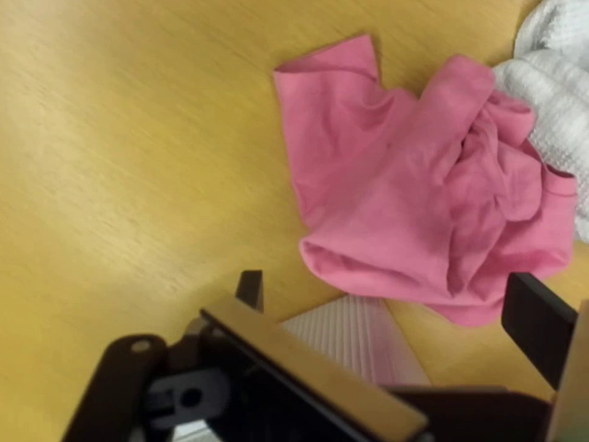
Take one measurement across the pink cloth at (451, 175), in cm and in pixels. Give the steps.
Actual size: about 18.2 cm
Edge pixels: (297, 198), (541, 162)
Size in pixels = sqrt((541 - 297)^2 + (198 - 162)^2) = 247 px
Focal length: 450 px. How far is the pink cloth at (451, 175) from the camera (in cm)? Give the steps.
Depth = focal length * actual size / size in pixels = 450 * 18.2 / 247 = 33.2 cm
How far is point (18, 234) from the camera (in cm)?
42.8
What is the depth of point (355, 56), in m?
0.338
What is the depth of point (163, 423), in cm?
10.8
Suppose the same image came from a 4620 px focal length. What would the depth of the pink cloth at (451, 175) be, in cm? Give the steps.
Depth = focal length * actual size / size in pixels = 4620 * 18.2 / 247 = 340.4 cm
